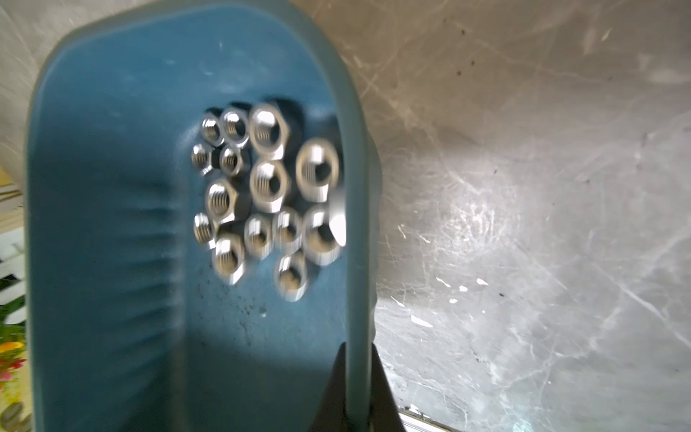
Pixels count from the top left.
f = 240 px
Q1. Is point (290, 127) less than 29 centimetres from the camera?
A1. Yes

Q2. Determine the additional camera distance of point (176, 305) over point (173, 43). Answer in a sentence.
A2. The front-to-back separation from point (173, 43) back to point (176, 305) is 7.0 centimetres.

Q3. Check whether the distance from the camera to point (239, 344) is below 40 centimetres.
A3. Yes

